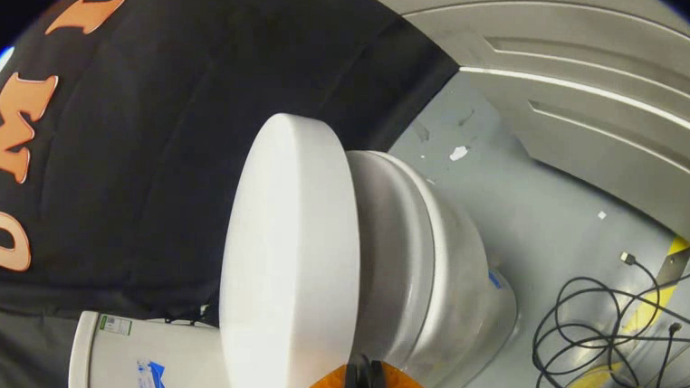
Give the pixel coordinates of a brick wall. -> There isn't a brick wall in this view.
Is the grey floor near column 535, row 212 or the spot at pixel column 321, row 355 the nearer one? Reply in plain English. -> The spot at pixel column 321, row 355 is nearer the lens.
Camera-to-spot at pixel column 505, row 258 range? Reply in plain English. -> 54.3 centimetres from the camera.
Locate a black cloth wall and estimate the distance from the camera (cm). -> column 155, row 139, 73.4 centimetres
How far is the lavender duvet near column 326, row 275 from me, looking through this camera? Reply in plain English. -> I don't see the lavender duvet anywhere in the frame.
